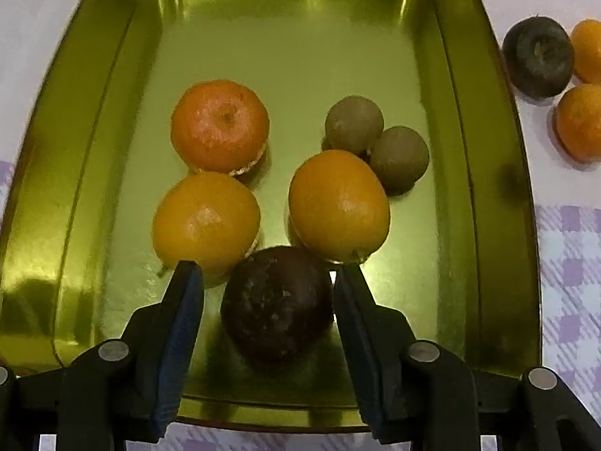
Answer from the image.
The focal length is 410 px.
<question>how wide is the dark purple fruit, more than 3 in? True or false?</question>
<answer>false</answer>
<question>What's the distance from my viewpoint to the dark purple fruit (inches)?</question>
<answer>4.8 in</answer>
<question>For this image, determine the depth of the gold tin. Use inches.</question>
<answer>5.6 in</answer>
